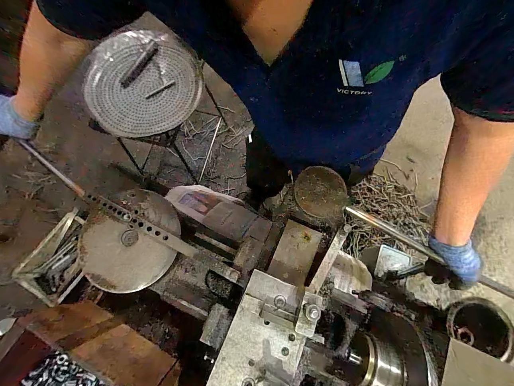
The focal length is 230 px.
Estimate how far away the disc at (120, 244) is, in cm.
42.9
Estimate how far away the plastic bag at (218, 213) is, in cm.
59.7
